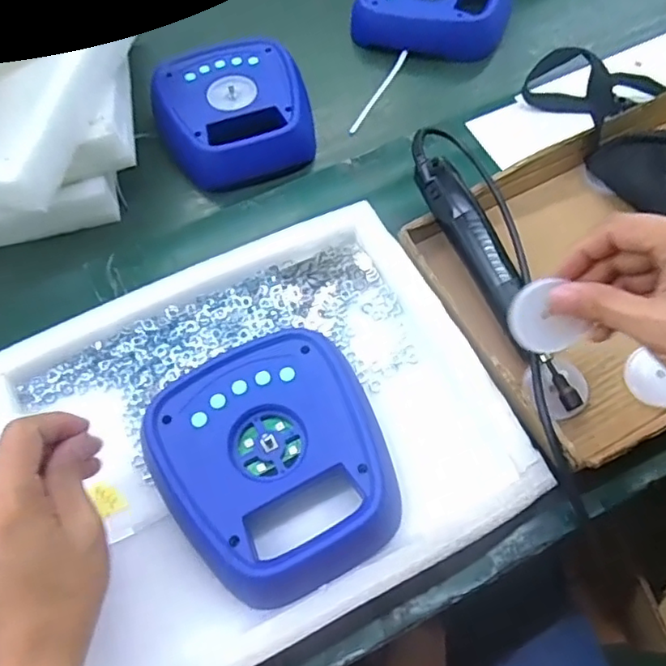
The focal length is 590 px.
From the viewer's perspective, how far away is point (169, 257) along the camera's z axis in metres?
0.565

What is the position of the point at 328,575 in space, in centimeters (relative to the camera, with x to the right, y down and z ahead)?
(-0.3, 15.8, 38.6)

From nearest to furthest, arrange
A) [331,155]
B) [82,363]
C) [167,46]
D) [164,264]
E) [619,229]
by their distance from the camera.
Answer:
[619,229] < [82,363] < [164,264] < [331,155] < [167,46]

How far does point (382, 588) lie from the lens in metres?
0.381

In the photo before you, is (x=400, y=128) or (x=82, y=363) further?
(x=400, y=128)

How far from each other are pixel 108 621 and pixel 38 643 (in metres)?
0.102

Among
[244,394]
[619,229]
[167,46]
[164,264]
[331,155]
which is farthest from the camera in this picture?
[167,46]

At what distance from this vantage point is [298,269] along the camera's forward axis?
0.522 m

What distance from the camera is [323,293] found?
1.675 ft

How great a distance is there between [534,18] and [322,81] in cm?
28.1

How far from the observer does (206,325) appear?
1.637 feet

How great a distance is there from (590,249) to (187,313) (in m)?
0.315

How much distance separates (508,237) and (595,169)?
0.136 m

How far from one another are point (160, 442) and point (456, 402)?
221mm

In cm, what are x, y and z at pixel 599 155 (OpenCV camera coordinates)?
(25.5, -17.0, 56.5)

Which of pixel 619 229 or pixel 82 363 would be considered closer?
pixel 619 229

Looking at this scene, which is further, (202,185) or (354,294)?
(202,185)

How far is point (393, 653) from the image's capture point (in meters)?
0.856

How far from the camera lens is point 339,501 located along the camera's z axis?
43.5cm

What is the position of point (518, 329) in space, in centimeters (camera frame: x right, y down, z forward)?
(12.8, -0.3, 40.9)

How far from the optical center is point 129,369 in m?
0.481

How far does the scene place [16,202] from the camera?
48.1 cm

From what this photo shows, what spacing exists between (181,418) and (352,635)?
19.2cm
